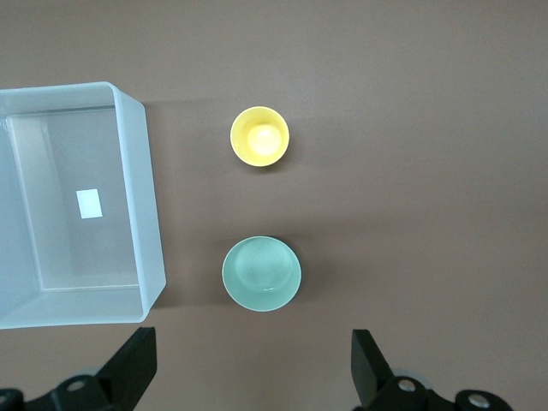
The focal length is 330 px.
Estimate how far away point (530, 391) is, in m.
0.571
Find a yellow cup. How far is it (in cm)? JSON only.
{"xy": [259, 133], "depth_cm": 51.1}
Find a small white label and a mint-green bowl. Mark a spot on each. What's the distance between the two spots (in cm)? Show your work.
Small white label: at (88, 197), depth ~ 53.6 cm
Mint-green bowl: at (261, 267), depth ~ 55.0 cm
Gap in the image plane ~ 30.4 cm
Depth gap = 55.0 - 53.6 = 1.4 cm
Total distance = sqrt(gap in the image plane**2 + depth gap**2) = sqrt(30.4**2 + 1.4**2) = 30.4 cm
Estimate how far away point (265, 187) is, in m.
0.527
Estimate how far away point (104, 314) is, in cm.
47.8
